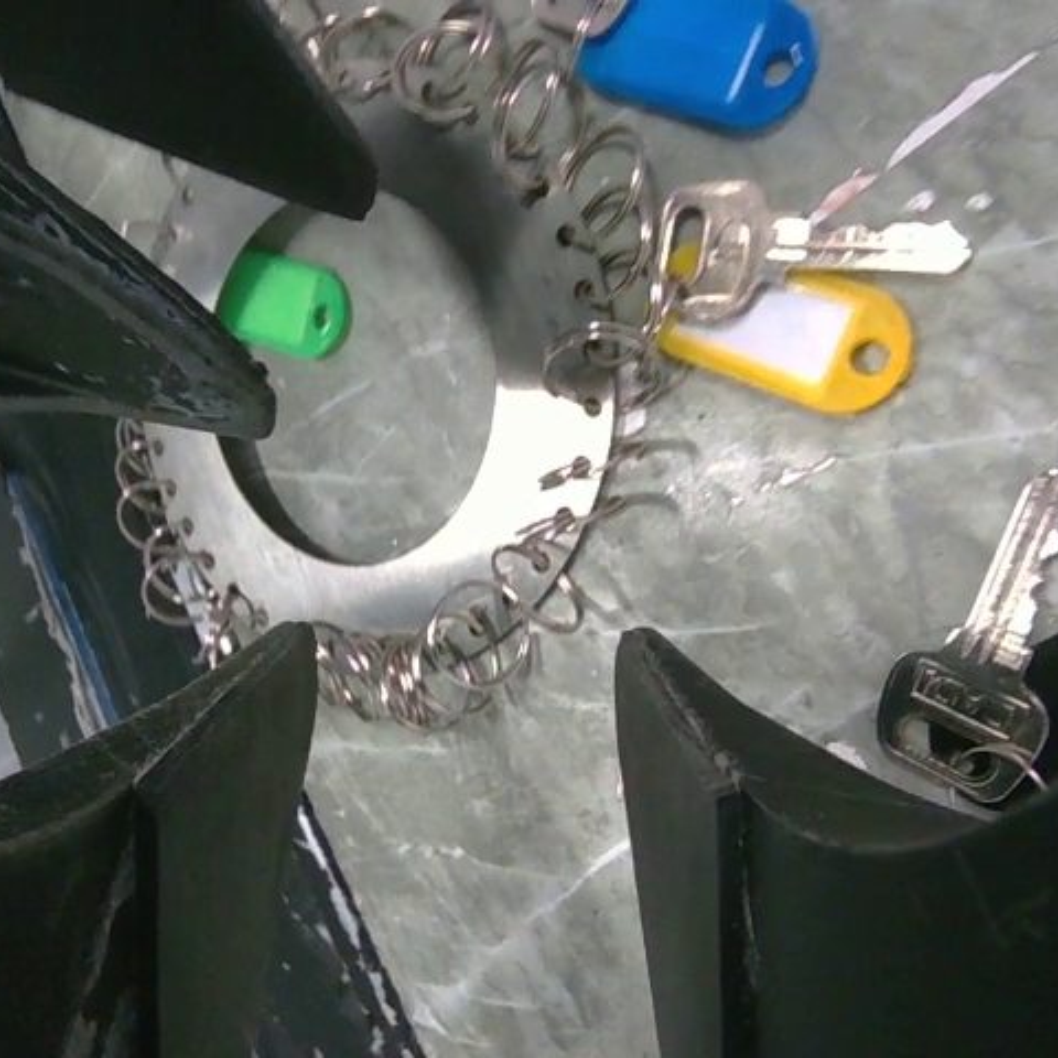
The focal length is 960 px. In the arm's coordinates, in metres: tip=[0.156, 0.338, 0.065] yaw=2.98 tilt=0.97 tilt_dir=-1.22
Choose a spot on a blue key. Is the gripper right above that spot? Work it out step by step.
Blue key: at (708, 60)
Going straight down, the gripper lands at: (628, 603)
Error right in the picture ≈ 0.018 m
Error up in the picture ≈ 0.100 m
Picture right, in the arm's axes = (cos(yaw), sin(yaw)) = (cos(2.98), sin(2.98)) = (-0.987, 0.161)
Picture up, in the arm's axes = (-sin(yaw), cos(yaw)) = (-0.161, -0.987)
Move = error right × picture right + error up × picture up = 0.018 × (-0.987, 0.161) + 0.100 × (-0.161, -0.987) = (-0.034, -0.096) m
Goal = tip + move = (0.156, 0.338) + (-0.034, -0.096) = (0.122, 0.242) m
Length of the move = √((-0.034)² + (-0.096)²) = 0.102 m
Lined up (within 0.02 m)? 0.102 ≥ 0.02, so no
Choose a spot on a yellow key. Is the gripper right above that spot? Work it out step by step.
Yellow key: at (799, 347)
Going straight down, the gripper lands at: (628, 603)
Error right in the picture ≈ 0.035 m
Error up in the picture ≈ 0.048 m
Picture right, in the arm's axes = (cos(yaw), sin(yaw)) = (cos(2.98), sin(2.98)) = (-0.987, 0.161)
Picture up, in the arm's axes = (-sin(yaw), cos(yaw)) = (-0.161, -0.987)
Move = error right × picture right + error up × picture up = 0.035 × (-0.987, 0.161) + 0.048 × (-0.161, -0.987) = (-0.042, -0.042) m
Goal = tip + move = (0.156, 0.338) + (-0.042, -0.042) = (0.114, 0.296) m
Length of the move = √((-0.042)² + (-0.042)²) = 0.059 m
Lined up (within 0.02 m)? 0.059 ≥ 0.02, so no
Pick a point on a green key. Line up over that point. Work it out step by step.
Green key: at (287, 296)
Going straight down, the gripper lands at: (628, 603)
Error right in the picture ≈ -0.090 m
Error up in the picture ≈ 0.069 m
Picture right, in the arm's axes = (cos(yaw), sin(yaw)) = (cos(2.98), sin(2.98)) = (-0.987, 0.161)
Picture up, in the arm's axes = (-sin(yaw), cos(yaw)) = (-0.161, -0.987)
Move = error right × picture right + error up × picture up = -0.090 × (-0.987, 0.161) + 0.069 × (-0.161, -0.987) = (0.078, -0.083) m
Goal = tip + move = (0.156, 0.338) + (0.078, -0.083) = (0.234, 0.255) m
Length of the move = √(0.078² + (-0.083)²) = 0.114 m
Lined up to begin with (within 0.02 m)? 0.114 ≥ 0.02, so no
